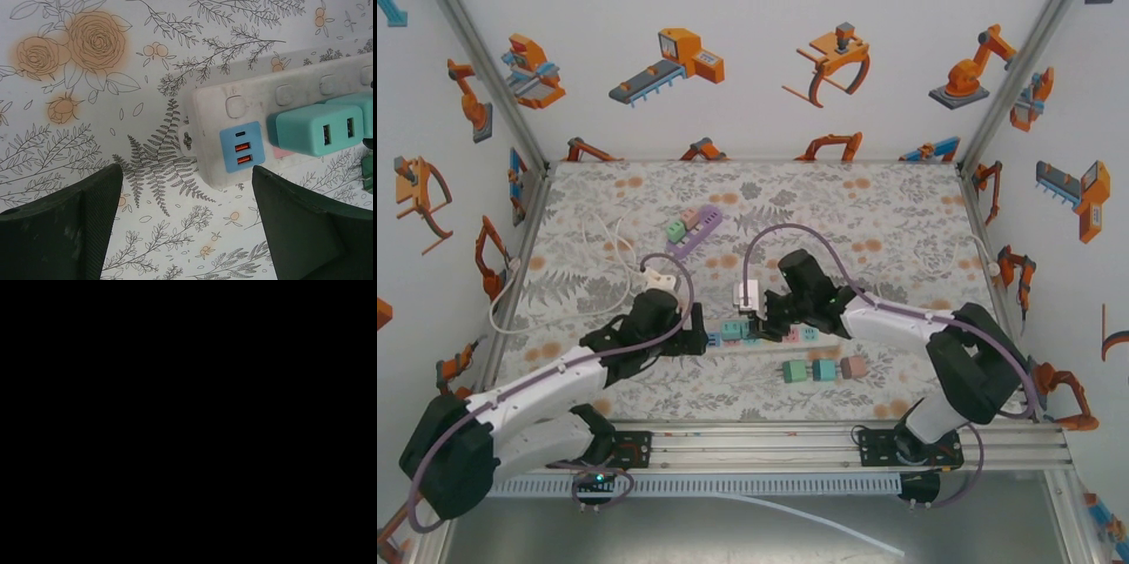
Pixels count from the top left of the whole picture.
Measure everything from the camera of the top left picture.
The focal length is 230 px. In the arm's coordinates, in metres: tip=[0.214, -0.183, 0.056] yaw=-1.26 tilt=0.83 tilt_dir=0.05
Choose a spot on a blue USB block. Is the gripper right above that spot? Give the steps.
Blue USB block: pixel (242, 147)
Where the gripper would land: (172, 158)
Offset right in the picture ≈ 0.049 m
Offset up in the picture ≈ 0.011 m
Picture right, in the arm's axes = (cos(yaw), sin(yaw)) = (cos(-1.26), sin(-1.26)) = (0.306, -0.952)
Picture up, in the arm's axes = (-sin(yaw), cos(yaw)) = (0.952, 0.306)
Move = offset right × picture right + offset up × picture up = 0.049 × (0.306, -0.952) + 0.011 × (0.952, 0.306) = (0.025, -0.043) m
New position = tip + move = (0.214, -0.183) + (0.025, -0.043) = (0.239, -0.226) m
Length of the move = √(0.025² + (-0.043)²) = 0.050 m
Lined up (within 0.02 m)? 0.050 ≥ 0.02, so no
